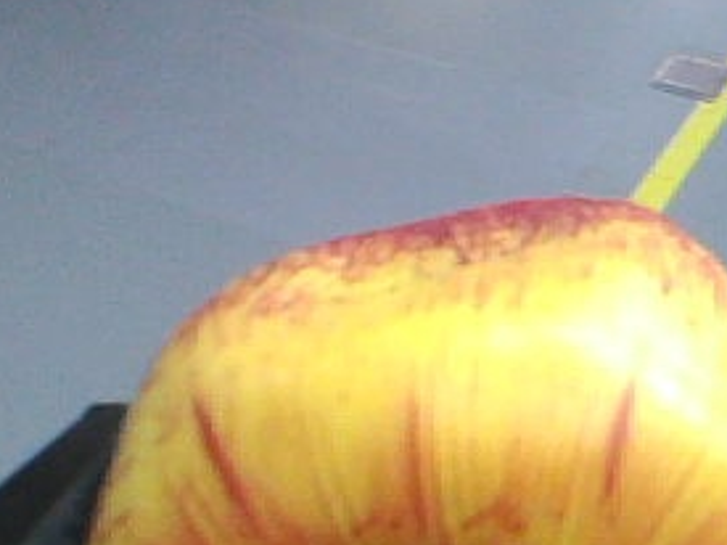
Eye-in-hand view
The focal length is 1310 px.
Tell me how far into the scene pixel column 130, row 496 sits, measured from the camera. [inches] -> ~3.9in
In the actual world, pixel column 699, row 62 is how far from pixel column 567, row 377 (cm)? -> ~225.9cm
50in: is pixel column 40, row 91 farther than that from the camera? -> yes
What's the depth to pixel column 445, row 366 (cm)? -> ~9.2cm
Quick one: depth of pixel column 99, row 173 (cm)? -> ~214.8cm
